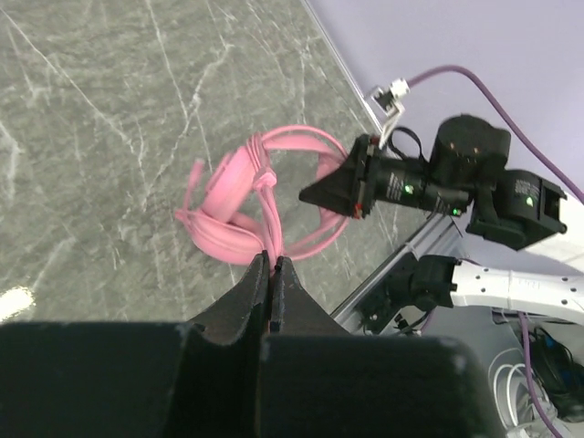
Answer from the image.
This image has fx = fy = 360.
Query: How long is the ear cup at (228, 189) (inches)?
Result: 3.5 inches
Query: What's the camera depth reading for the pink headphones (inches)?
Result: 17.4 inches
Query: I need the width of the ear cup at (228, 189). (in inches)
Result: 2.0 inches
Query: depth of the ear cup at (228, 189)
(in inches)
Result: 17.3 inches
